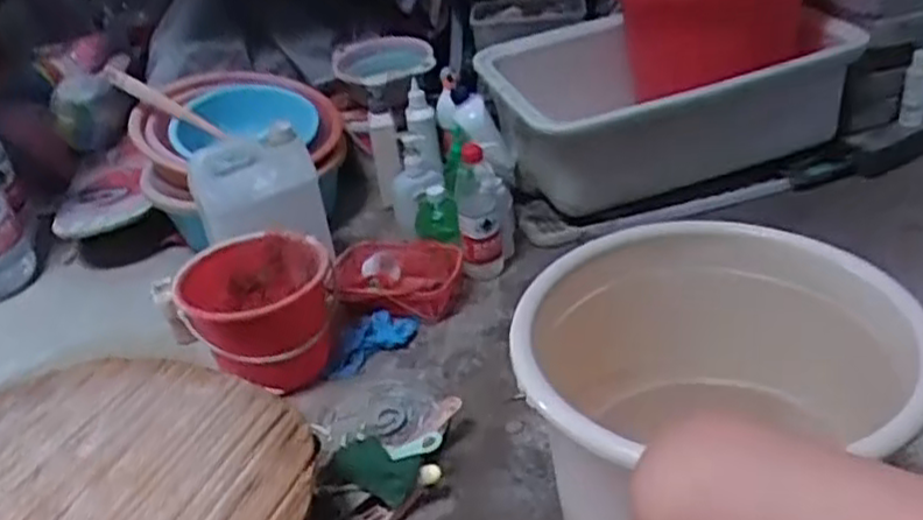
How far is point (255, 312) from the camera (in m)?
1.057
